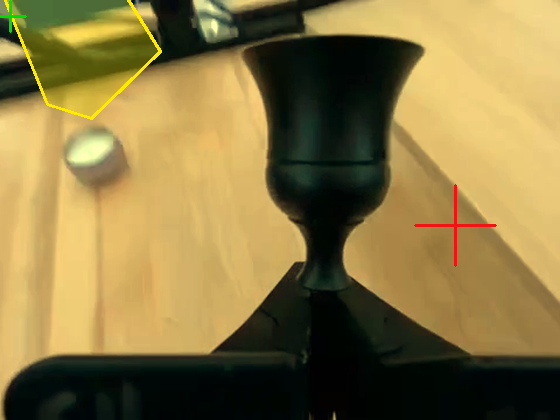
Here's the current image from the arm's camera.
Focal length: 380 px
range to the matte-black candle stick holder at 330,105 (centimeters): 8.1
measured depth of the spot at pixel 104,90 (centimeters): 51.9
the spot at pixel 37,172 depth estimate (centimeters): 43.5
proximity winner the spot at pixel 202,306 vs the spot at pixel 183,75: spot at pixel 202,306
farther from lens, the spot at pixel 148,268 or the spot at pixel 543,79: spot at pixel 148,268
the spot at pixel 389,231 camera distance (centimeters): 36.4
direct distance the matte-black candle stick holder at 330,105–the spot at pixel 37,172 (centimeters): 46.2
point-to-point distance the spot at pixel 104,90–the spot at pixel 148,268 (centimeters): 30.2
